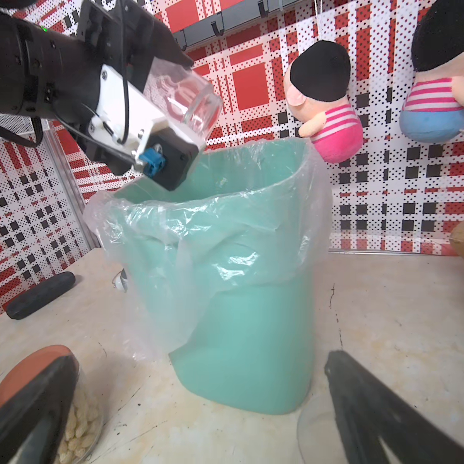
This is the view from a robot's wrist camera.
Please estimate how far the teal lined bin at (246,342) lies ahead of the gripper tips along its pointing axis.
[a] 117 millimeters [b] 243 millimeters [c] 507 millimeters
a
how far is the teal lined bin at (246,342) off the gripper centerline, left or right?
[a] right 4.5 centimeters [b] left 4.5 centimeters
a
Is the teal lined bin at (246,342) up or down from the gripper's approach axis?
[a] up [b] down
b
